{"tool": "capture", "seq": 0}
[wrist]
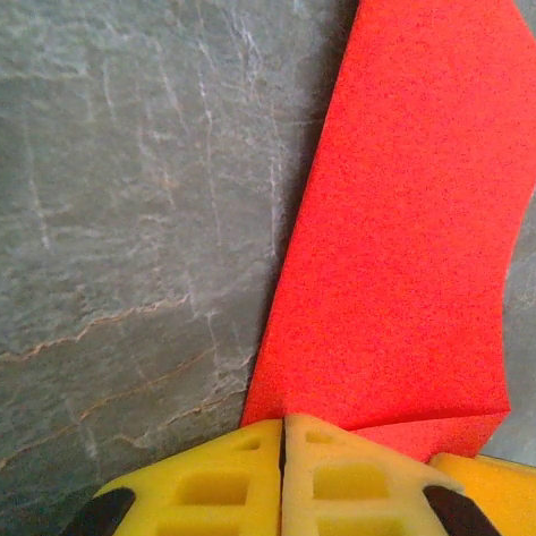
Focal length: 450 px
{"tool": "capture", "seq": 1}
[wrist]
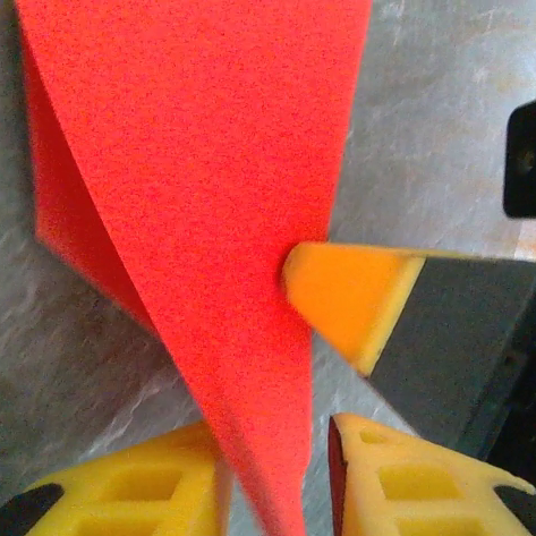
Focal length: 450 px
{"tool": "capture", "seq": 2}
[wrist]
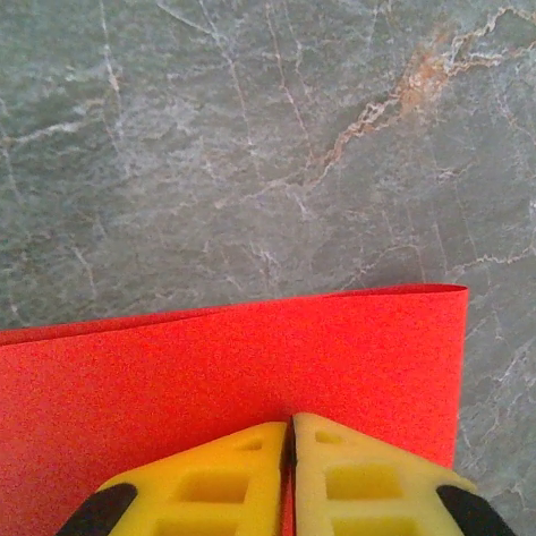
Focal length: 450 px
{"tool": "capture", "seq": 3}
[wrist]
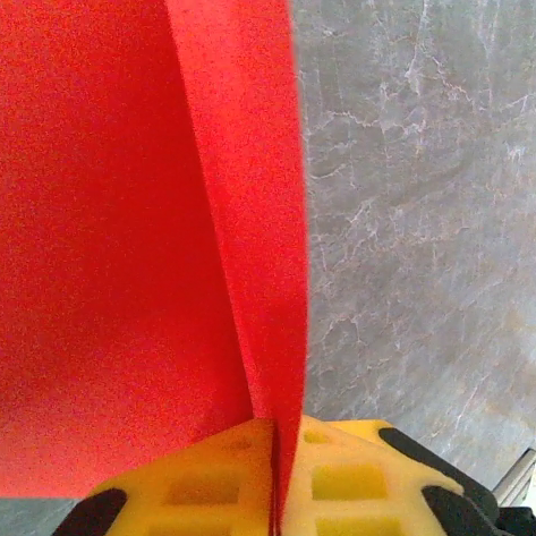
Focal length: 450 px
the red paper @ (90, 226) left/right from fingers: Left by 0.04 meters
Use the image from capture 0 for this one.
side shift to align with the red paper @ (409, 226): Right by 0.03 meters
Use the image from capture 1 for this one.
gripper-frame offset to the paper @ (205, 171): Left by 0.02 meters, up by 0.05 meters and forward by 0.03 meters
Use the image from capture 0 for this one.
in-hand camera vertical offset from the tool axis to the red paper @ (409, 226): Up by 0.04 meters
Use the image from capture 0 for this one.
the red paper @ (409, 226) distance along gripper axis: 0.03 meters
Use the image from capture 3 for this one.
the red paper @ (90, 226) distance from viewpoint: 0.10 meters
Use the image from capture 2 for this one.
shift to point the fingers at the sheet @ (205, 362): Left by 0.01 meters and up by 0.02 meters
